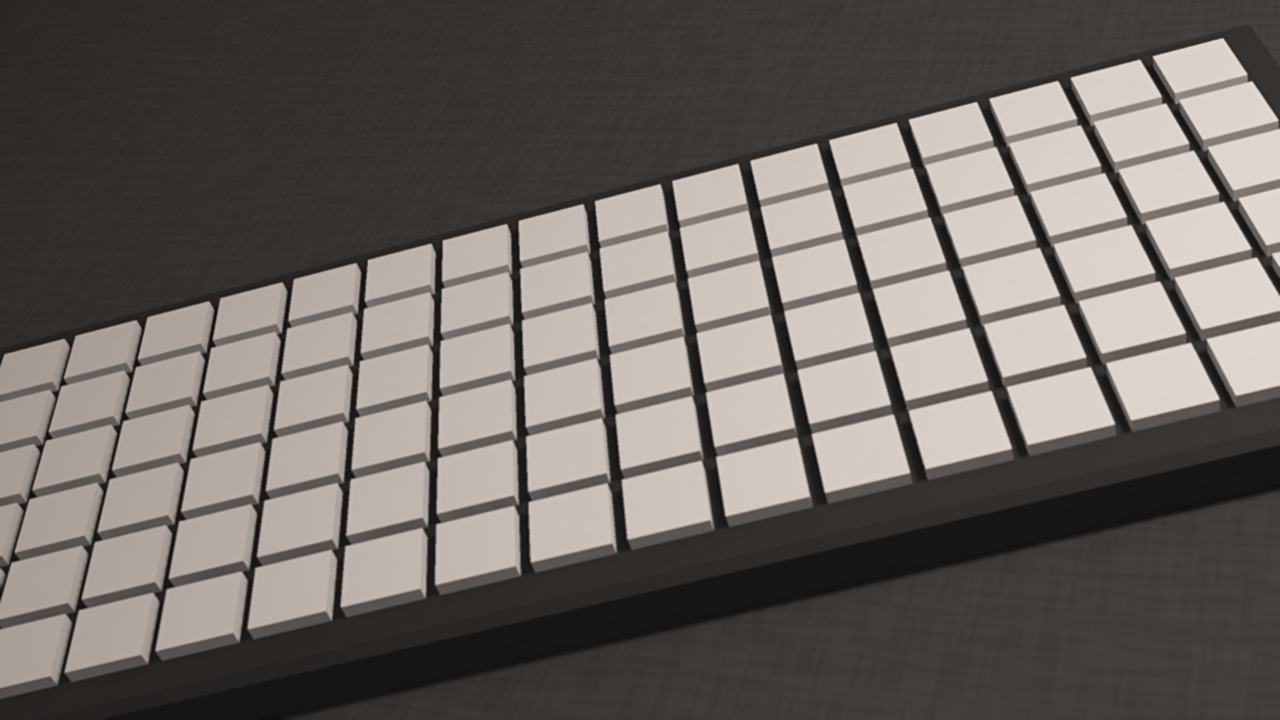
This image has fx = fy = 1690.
Is point [386, 671] less than 0.13 metres out from the lens?
nope
Depth estimate for point [79, 698], please. Report lengths in meters.
around 0.328 metres
Is point [518, 521] less than 0.5 metres away from where the picture was taken?
yep
Does point [142, 567] lie beyond 0.85 metres of the camera?
nope
Say the depth of point [635, 480]. Report lengths in meters.
around 0.329 metres
If I drew a straight line from point [462, 564] to point [518, 521], how long would it be (meters)?
around 0.015 metres
Estimate the distance between the camera and point [1155, 441]. Report lengths in meters.
around 0.307 metres
I'm checking: point [462, 564] further than 0.8 metres from the camera?
nope
